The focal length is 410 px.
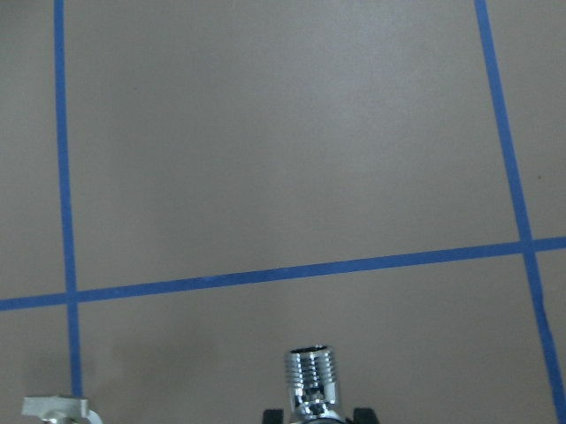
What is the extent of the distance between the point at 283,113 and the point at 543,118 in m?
0.224

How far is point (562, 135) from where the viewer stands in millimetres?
346

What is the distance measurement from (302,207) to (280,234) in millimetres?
31

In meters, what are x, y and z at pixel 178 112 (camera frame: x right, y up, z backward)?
(-0.098, 0.091, -0.380)

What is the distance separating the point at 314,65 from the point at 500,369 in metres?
0.302

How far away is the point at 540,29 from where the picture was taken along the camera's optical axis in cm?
36.0

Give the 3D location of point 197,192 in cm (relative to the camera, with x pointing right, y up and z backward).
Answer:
(-7.7, 1.6, -36.8)

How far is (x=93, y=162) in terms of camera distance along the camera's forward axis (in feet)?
1.248

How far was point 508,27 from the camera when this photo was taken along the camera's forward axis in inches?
14.28

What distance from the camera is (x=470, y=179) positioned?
0.348 m

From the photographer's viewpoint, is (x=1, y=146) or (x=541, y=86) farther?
(x=1, y=146)

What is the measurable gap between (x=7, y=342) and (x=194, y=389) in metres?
0.177

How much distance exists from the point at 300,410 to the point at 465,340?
0.226 m

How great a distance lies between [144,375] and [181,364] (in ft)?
0.111

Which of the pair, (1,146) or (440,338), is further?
(1,146)

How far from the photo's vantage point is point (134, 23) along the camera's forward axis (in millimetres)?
397

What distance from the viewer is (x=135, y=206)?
37.1 cm

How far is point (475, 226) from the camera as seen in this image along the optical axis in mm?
342

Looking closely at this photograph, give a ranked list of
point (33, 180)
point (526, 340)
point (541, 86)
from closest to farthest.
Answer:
point (526, 340) → point (541, 86) → point (33, 180)

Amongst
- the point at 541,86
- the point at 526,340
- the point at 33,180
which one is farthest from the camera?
the point at 33,180

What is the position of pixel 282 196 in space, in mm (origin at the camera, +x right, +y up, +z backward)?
(-1, 12, -360)

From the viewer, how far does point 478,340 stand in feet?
1.082

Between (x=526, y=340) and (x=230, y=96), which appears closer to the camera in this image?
(x=526, y=340)
